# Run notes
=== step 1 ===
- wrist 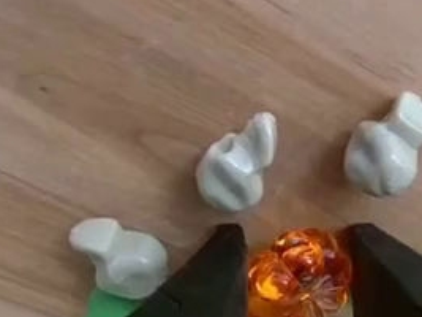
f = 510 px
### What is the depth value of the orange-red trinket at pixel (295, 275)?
around 4.0 in

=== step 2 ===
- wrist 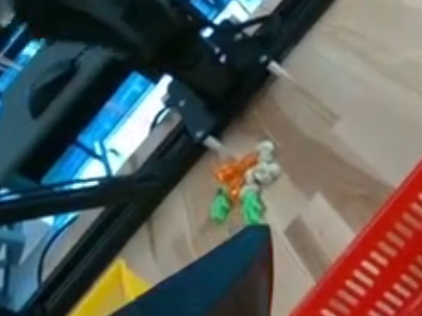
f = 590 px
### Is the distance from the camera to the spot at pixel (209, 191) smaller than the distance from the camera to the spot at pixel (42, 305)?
yes

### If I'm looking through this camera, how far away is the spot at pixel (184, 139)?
around 27.1 in

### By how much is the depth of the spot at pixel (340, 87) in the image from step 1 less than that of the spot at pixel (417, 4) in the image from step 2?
16.3 in

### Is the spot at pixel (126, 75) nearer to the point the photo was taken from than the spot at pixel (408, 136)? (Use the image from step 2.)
no

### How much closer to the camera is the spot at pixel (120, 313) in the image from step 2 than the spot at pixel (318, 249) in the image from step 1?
1.0 in

